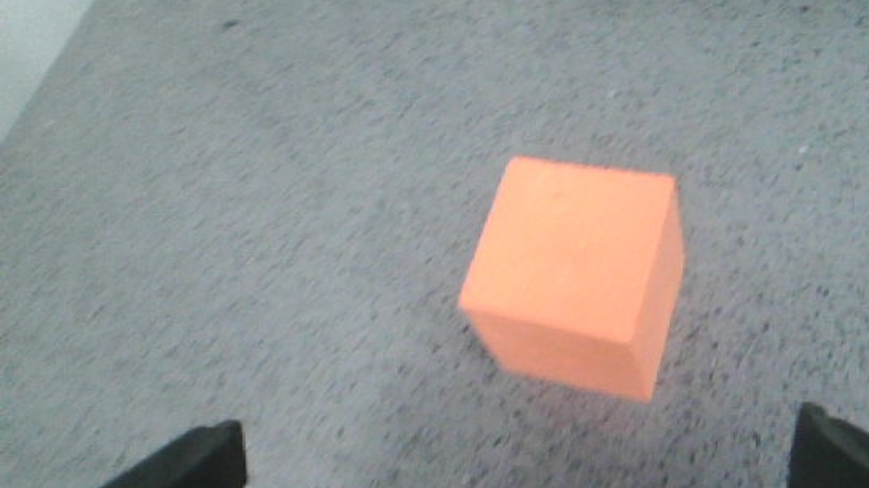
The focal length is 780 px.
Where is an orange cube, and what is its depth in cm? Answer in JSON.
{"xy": [568, 294], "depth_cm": 25.2}
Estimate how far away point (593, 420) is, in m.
0.295
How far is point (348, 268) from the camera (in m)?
0.356
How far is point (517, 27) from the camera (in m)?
0.395
